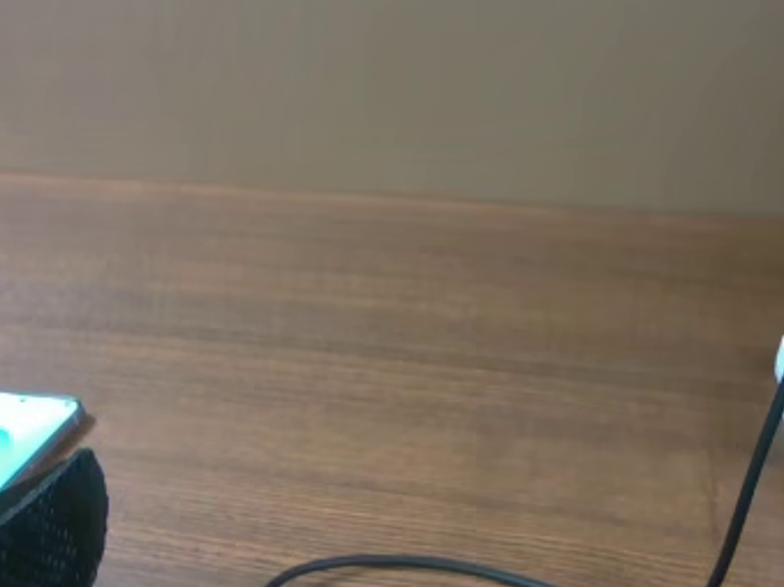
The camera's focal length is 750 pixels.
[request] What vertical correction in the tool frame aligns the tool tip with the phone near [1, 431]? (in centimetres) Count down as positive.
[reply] 17.4
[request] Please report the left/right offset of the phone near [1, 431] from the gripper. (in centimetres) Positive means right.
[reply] -23.2
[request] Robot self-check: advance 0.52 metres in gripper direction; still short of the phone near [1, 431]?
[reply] No
